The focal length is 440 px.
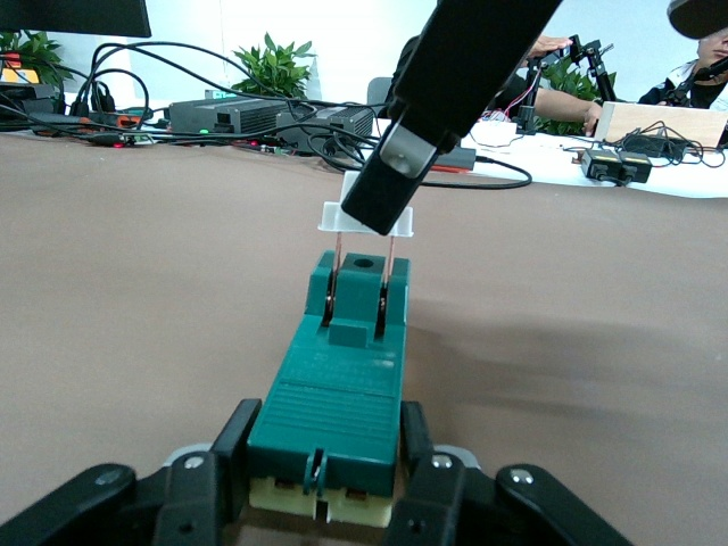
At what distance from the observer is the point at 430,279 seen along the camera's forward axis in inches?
11.78

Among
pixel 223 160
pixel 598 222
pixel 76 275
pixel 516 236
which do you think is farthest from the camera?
pixel 223 160

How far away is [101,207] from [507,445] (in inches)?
14.99

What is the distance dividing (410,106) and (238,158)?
48.7cm

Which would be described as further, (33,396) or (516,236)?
(516,236)

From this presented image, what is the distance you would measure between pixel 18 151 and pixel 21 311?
451 millimetres

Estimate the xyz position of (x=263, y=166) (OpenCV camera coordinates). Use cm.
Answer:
(-13.2, -14.2, 56.0)

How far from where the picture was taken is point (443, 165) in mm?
635

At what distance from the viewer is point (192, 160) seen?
56.1 cm

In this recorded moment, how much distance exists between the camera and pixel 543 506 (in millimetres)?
97

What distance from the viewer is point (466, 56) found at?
0.462 ft

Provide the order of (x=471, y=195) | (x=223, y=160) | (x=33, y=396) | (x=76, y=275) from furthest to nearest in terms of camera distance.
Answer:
(x=223, y=160) > (x=471, y=195) > (x=76, y=275) > (x=33, y=396)

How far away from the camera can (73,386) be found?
0.600ft

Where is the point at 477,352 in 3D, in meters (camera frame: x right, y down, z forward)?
(0.056, 0.038, 0.225)

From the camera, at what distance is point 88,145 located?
2.016 ft

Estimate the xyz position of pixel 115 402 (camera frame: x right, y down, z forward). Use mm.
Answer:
(-102, 50, 177)

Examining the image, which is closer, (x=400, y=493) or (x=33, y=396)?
(x=400, y=493)

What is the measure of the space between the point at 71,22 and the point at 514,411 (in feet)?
2.988

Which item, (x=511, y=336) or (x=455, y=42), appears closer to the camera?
(x=455, y=42)

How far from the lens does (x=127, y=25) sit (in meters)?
0.721

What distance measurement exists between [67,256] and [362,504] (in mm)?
271

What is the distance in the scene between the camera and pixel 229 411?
0.578 feet

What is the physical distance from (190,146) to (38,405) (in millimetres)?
550
